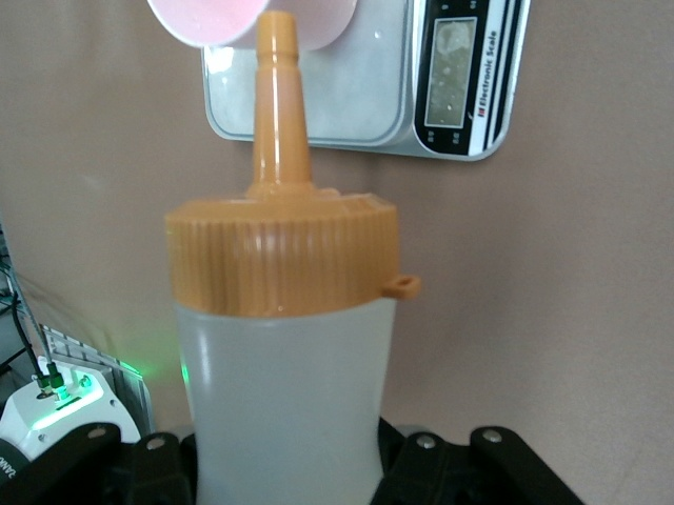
Distance from the point at (217,487) to the sauce bottle at (284,388)? Answer in a sentence. Not visible? Then just say 'NOT_FOUND'. They're about 26 mm apart.
